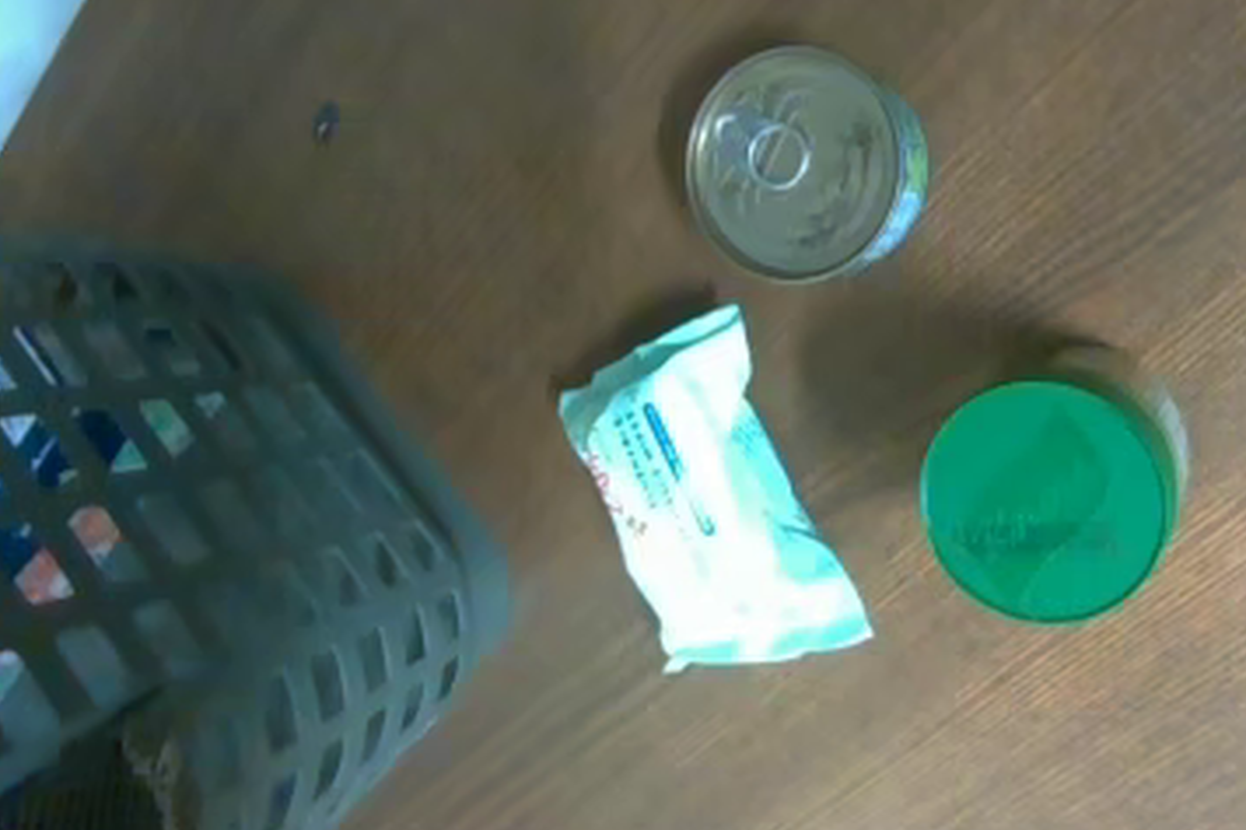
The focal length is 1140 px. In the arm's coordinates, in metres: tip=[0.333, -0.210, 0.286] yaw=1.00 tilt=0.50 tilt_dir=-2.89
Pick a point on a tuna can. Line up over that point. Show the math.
Tuna can: at (806, 145)
Where the gripper would land: (1095, 393)
Gap right in the image ≈ -0.098 m
Gap up in the image ≈ 0.068 m
Image right, in the arm's axes = (cos(yaw), sin(yaw)) = (cos(1.00), sin(1.00)) = (0.540, 0.841)
Image up, in the arm's axes = (-sin(yaw), cos(yaw)) = (-0.841, 0.540)
Move = gap right * image right + gap up * image up = -0.098 * (0.540, 0.841) + 0.068 * (-0.841, 0.540) = (-0.110, -0.046) m
Goal = tip + move = (0.333, -0.210) + (-0.110, -0.046) = (0.223, -0.256) m
Length of the move = sqrt((-0.110)^2 + (-0.046)^2) = 0.119 m
Already lined up (within 0.02 m)? 0.119 >= 0.02, so no
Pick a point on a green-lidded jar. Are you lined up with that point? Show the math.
Green-lidded jar: at (1055, 474)
Where the gripper would land: (1095, 393)
Gap right in the image ≈ -0.009 m
Gap up in the image ≈ -0.021 m
Image right, in the arm's axes = (cos(yaw), sin(yaw)) = (cos(1.00), sin(1.00)) = (0.540, 0.841)
Image up, in the arm's axes = (-sin(yaw), cos(yaw)) = (-0.841, 0.540)
Move = gap right * image right + gap up * image up = -0.009 * (0.540, 0.841) + (-0.021) * (-0.841, 0.540) = (0.013, -0.019) m
Goal = tip + move = (0.333, -0.210) + (0.013, -0.019) = (0.346, -0.229) m
Length of the move = sqrt(0.013^2 + (-0.019)^2) = 0.023 m
Lined up (within 0.02 m)? 0.023 >= 0.02, so no
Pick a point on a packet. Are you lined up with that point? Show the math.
Packet: at (729, 562)
Where the gripper would land: (1095, 393)
Gap right in the image ≈ -0.122 m
Gap up in the image ≈ -0.071 m
Image right, in the arm's axes = (cos(yaw), sin(yaw)) = (cos(1.00), sin(1.00)) = (0.540, 0.841)
Image up, in the arm's axes = (-sin(yaw), cos(yaw)) = (-0.841, 0.540)
Move = gap right * image right + gap up * image up = -0.122 * (0.540, 0.841) + (-0.071) * (-0.841, 0.540) = (-0.006, -0.141) m
Goal = tip + move = (0.333, -0.210) + (-0.006, -0.141) = (0.327, -0.351) m
Length of the move = sqrt((-0.006)^2 + (-0.141)^2) = 0.141 m
Lined up (within 0.02 m)? 0.141 >= 0.02, so no
